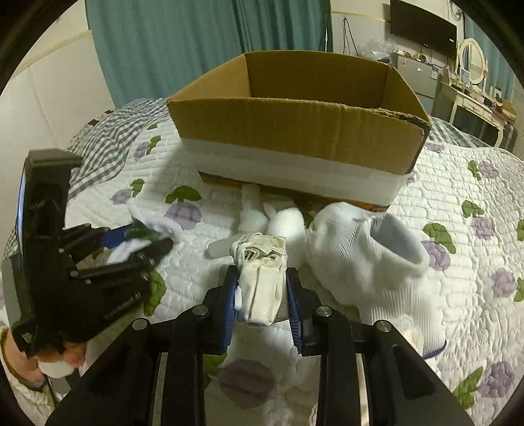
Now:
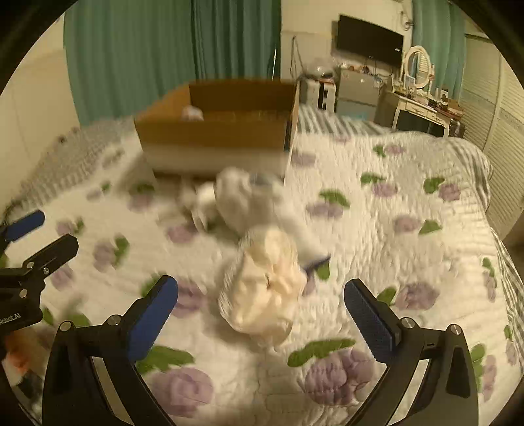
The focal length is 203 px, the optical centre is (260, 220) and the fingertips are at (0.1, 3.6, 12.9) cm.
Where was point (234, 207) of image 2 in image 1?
[345, 271]
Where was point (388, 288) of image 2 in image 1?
[478, 368]
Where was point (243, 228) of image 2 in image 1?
[355, 303]
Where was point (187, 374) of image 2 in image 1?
out of view
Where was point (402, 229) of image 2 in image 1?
[499, 291]
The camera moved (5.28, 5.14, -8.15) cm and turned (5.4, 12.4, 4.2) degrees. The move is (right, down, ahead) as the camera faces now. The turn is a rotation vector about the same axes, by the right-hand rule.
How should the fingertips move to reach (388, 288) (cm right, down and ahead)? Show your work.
Match in image 1: (478, 368)
Lens distortion: too large to triangulate
Estimated depth ≈ 15.6 cm
Right of the camera ≈ 12.1 cm
Down from the camera ≈ 6.5 cm
From the fingertips = (right, down, depth) − fingertips = (12.1, 6.5, 15.6) − (0.1, 3.6, 12.9) = (12.0, 2.9, 2.7) cm
Would closing now pinch that exact spot? no
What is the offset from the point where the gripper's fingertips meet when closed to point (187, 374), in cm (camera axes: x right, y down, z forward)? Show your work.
Match in image 1: out of view, so can't triangulate
Estimated depth ≈ 11.9 cm
Right of the camera ≈ -5.9 cm
Down from the camera ≈ 12.3 cm
From the fingertips = (right, down, depth) − fingertips = (-5.9, 12.3, 11.9) − (0.1, 3.6, 12.9) = (-6.0, 8.7, -1.0) cm
Would closing now pinch that exact spot? no
